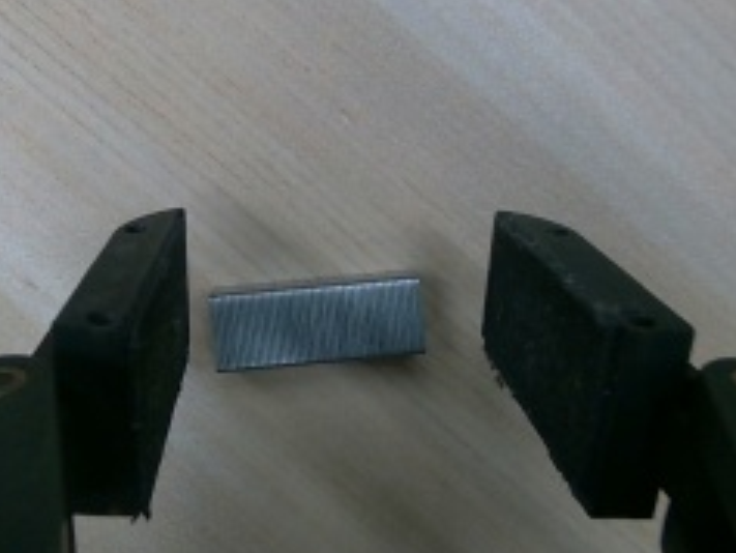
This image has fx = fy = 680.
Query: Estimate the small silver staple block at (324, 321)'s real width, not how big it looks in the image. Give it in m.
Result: 0.012 meters
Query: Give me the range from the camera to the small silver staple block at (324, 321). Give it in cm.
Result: 10.8 centimeters
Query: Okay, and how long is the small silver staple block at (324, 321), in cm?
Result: 3.3 centimeters
